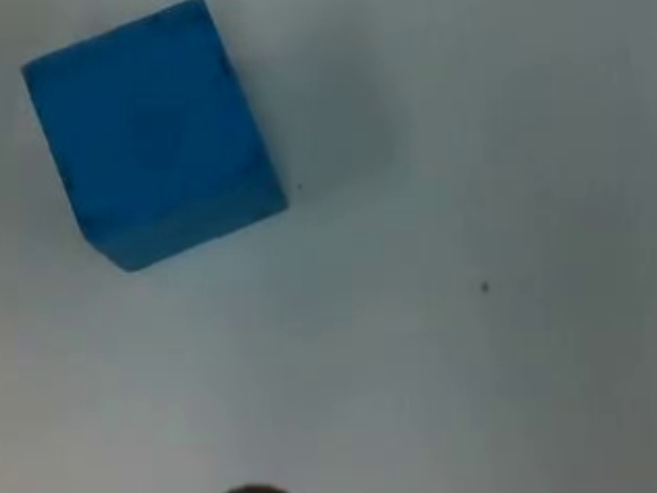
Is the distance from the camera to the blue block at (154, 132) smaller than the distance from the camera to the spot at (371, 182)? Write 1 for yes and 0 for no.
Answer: 1
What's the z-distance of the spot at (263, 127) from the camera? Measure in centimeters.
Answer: 36.6 cm.
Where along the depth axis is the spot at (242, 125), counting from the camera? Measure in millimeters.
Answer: 311 mm.
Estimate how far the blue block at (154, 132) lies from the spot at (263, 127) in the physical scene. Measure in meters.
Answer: 0.059 m.
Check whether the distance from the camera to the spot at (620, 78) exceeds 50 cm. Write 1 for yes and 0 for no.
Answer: 0
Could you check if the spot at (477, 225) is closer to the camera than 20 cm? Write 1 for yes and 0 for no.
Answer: 0
